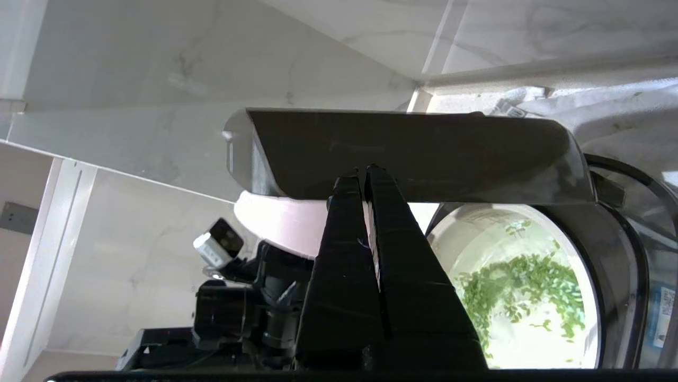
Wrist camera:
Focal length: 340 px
The camera depth at the spot at (176, 262) is 124.9 centimetres.
Of the spot at (158, 261) and the spot at (574, 337), nearest the camera position is the spot at (574, 337).
Between the spot at (509, 80) and the spot at (560, 136), the nearer to the camera turns out to be the spot at (560, 136).
Seen from the camera, the spot at (52, 324) lies at a depth of 111.6 centimetres.
